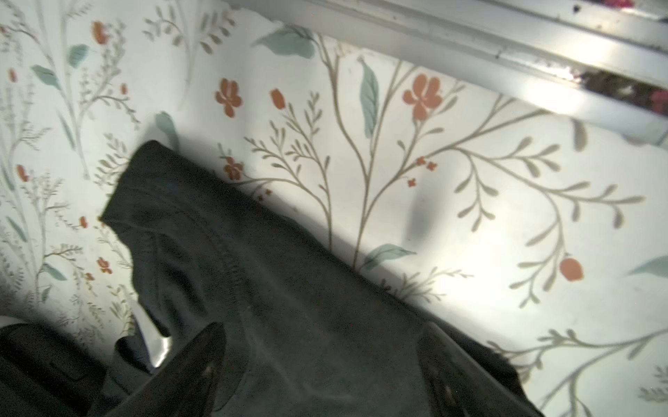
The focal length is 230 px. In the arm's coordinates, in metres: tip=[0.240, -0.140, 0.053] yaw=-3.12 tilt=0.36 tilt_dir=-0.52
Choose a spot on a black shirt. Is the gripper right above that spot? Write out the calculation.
Black shirt: at (307, 307)
Where the gripper would land: (337, 291)
Offset right in the picture ≈ -0.015 m
Offset up in the picture ≈ -0.009 m
Picture right, in the arm's axes = (cos(yaw), sin(yaw)) = (cos(-3.12), sin(-3.12)) = (-1.000, -0.022)
Picture up, in the arm's axes = (-sin(yaw), cos(yaw)) = (0.022, -1.000)
Move = offset right · picture right + offset up · picture up = -0.015 · (-1.000, -0.022) + (-0.009) · (0.022, -1.000) = (0.015, 0.009) m
Target = tip + move = (0.240, -0.140) + (0.015, 0.009) = (0.255, -0.131) m
Distance to move = √(0.015² + 0.009²) = 0.017 m
Lined up (within 0.02 m)? 0.017 < 0.02, so yes
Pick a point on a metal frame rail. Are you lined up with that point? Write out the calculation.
Metal frame rail: at (506, 72)
Where the gripper would land: (337, 291)
Offset right in the picture ≈ 0.060 m
Offset up in the picture ≈ 0.094 m
Picture right, in the arm's axes = (cos(yaw), sin(yaw)) = (cos(-3.12), sin(-3.12)) = (-1.000, -0.022)
Picture up, in the arm's axes = (-sin(yaw), cos(yaw)) = (0.022, -1.000)
Move = offset right · picture right + offset up · picture up = 0.060 · (-1.000, -0.022) + 0.094 · (0.022, -1.000) = (-0.058, -0.095) m
Target = tip + move = (0.240, -0.140) + (-0.058, -0.095) = (0.182, -0.235) m
Distance to move = √((-0.058)² + (-0.095)²) = 0.111 m
Lined up (within 0.02 m)? 0.111 ≥ 0.02, so no
